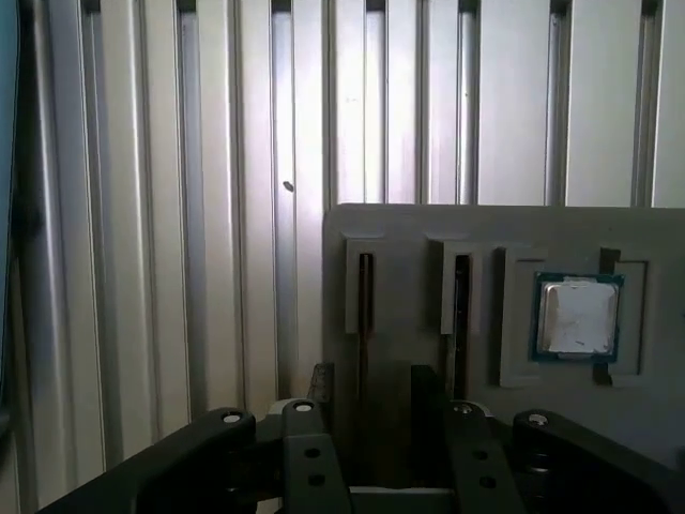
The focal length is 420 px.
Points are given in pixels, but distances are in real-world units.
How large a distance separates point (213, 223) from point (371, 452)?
4.77 inches

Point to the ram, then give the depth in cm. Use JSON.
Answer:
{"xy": [365, 306], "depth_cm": 16.4}

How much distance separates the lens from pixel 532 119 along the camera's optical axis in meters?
0.182

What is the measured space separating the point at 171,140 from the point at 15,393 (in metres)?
0.133

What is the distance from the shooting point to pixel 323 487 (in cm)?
7.7

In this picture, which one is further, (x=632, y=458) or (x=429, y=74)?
(x=429, y=74)

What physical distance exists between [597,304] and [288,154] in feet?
0.467

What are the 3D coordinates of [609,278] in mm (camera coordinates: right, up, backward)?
(109, -7, -171)

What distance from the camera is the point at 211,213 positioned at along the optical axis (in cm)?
18.3

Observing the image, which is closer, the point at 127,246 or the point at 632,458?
the point at 632,458

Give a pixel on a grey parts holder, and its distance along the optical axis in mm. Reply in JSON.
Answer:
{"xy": [408, 229], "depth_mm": 175}

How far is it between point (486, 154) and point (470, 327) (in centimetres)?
7.6

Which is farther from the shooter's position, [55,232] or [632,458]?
[55,232]

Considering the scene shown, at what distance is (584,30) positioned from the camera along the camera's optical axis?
0.588 ft

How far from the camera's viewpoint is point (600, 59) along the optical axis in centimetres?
18.0

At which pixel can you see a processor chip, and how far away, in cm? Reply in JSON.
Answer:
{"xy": [577, 315], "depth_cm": 17.0}

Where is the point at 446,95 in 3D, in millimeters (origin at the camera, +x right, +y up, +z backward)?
(44, 71, -181)

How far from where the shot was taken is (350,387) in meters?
0.182

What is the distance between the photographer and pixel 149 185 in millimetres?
182

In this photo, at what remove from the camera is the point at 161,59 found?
178 mm
